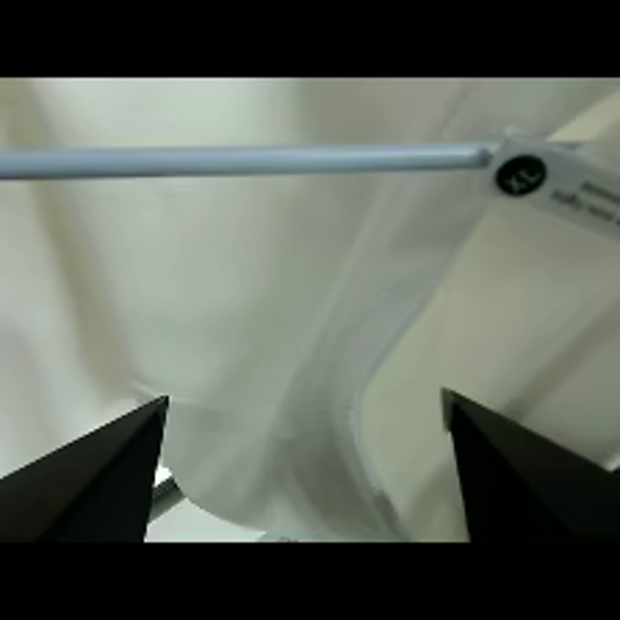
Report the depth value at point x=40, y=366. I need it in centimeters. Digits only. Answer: 30.9
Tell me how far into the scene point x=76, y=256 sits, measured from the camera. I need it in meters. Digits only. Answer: 0.298
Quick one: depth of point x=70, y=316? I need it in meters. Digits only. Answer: 0.309
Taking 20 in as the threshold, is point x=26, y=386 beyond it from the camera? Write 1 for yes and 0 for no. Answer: 0
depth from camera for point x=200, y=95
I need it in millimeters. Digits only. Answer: 299
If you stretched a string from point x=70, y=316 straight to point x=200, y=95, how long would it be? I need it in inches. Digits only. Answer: 4.6
